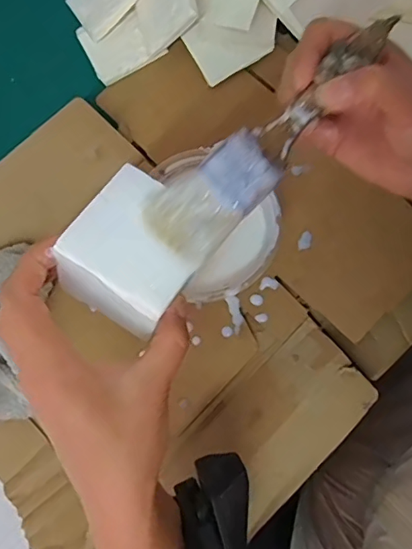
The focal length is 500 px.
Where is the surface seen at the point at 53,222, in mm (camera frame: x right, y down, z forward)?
(-136, -47, 461)

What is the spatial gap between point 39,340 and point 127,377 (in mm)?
48

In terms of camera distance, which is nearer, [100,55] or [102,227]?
[102,227]

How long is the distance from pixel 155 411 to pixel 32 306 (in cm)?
8.3

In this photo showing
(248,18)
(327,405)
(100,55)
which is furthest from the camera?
(100,55)

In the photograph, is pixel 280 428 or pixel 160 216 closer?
pixel 160 216

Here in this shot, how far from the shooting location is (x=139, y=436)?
26.3 cm

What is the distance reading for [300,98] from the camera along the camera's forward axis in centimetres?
26.2

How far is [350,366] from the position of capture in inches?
15.16

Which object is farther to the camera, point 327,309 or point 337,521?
point 337,521

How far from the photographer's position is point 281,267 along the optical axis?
1.386 ft

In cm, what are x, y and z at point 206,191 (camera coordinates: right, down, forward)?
(0.0, -4.4, 26.7)

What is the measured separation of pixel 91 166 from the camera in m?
0.446

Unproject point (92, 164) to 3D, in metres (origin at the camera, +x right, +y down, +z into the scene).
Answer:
(-0.099, -0.097, 0.446)

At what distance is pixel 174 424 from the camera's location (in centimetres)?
41.1

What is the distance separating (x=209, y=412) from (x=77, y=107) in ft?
0.904

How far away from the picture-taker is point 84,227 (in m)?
0.268

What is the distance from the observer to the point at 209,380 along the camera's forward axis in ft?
1.362

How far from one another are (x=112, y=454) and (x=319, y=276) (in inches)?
8.87

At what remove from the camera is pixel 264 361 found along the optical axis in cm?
40.8

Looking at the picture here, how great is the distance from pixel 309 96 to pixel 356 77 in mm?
26

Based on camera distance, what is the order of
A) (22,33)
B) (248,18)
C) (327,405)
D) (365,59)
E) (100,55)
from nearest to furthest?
1. (365,59)
2. (327,405)
3. (248,18)
4. (100,55)
5. (22,33)

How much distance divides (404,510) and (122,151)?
345 millimetres
